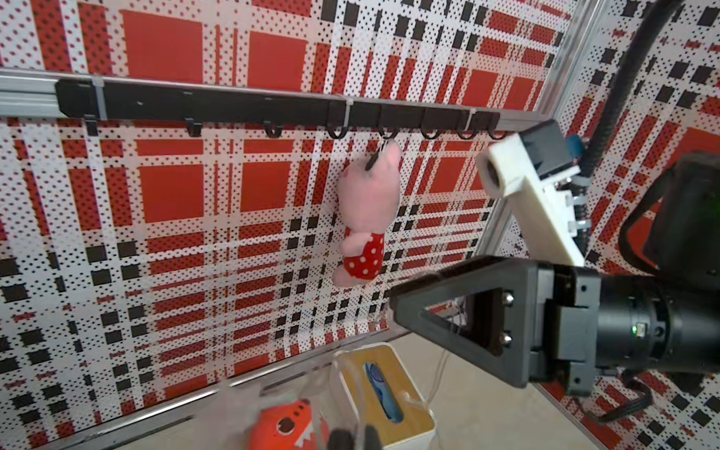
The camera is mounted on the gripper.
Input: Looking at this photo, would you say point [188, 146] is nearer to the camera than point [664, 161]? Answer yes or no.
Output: Yes
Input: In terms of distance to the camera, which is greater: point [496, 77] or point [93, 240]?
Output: Point [496, 77]
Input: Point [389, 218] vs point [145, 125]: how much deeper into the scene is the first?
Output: 5.4 inches
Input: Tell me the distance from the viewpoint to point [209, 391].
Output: 23.6 inches
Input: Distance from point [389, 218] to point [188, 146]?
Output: 10.6 inches
